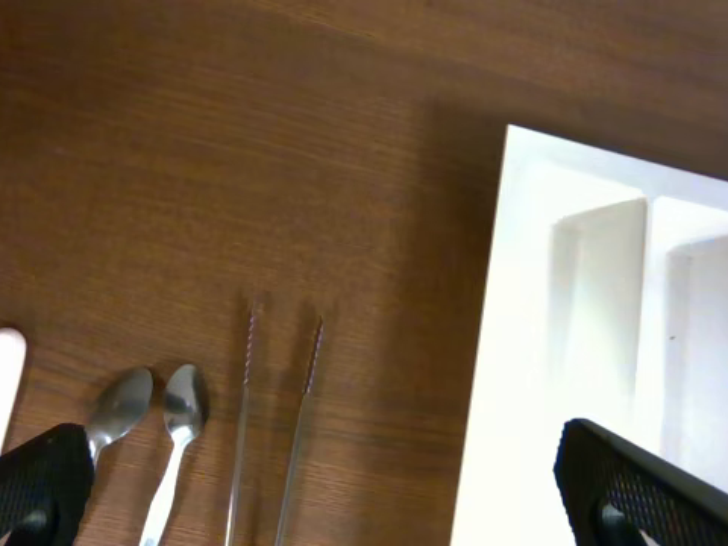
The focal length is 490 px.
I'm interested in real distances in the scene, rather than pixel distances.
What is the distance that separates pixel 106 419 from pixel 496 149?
0.972ft

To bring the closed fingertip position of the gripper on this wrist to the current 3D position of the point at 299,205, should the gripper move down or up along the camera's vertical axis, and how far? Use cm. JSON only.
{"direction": "up", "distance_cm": 7.7}

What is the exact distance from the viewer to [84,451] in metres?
0.092

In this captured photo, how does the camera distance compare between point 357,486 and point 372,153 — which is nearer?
point 357,486

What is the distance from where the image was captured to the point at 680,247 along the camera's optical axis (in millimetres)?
338

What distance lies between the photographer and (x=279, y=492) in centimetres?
27.4

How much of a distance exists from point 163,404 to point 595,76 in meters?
0.374

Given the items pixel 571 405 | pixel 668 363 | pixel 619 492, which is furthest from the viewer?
pixel 668 363

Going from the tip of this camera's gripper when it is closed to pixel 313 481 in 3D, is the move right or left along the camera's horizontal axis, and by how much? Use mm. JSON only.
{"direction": "left", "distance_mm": 21}

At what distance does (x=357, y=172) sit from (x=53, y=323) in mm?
205

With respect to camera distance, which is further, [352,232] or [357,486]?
[352,232]

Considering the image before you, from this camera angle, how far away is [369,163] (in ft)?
1.071

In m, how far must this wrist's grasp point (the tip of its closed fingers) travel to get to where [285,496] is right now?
0.205

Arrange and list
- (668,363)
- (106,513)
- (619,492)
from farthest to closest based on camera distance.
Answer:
1. (668,363)
2. (106,513)
3. (619,492)

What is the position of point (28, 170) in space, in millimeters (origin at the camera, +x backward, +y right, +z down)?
(-283, -204, -62)

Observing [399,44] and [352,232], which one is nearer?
[352,232]

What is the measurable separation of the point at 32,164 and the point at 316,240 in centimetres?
17.9

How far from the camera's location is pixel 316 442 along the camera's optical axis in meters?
0.284

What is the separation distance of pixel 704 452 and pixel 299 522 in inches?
9.54

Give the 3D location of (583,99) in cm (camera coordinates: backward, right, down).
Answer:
(-36.9, 15.9, -12.6)

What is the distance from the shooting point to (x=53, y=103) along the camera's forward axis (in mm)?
295

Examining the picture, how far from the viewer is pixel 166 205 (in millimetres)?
295

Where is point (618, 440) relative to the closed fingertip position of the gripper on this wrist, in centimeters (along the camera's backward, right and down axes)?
(1.0, 5.0, -0.6)

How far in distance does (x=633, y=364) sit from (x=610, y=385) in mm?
17

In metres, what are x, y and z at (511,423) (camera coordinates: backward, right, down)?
(-0.307, 0.090, 0.092)

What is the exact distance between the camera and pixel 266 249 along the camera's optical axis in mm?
301

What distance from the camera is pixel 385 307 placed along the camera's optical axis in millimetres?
308
